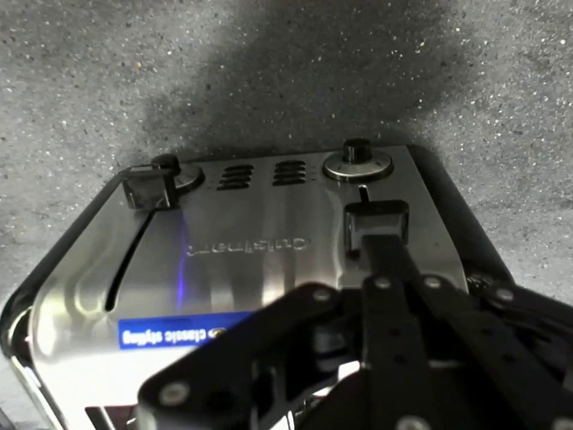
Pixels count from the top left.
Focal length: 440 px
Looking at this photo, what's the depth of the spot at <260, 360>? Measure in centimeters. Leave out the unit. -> 9.6
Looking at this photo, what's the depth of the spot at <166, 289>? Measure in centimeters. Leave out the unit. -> 22.1
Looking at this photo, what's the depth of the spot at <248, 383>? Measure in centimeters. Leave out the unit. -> 9.1
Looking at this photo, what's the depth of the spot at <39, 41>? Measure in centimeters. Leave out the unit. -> 32.5
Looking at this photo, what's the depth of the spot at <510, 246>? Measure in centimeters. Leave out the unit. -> 41.3
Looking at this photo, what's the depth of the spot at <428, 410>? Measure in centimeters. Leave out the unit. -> 7.1
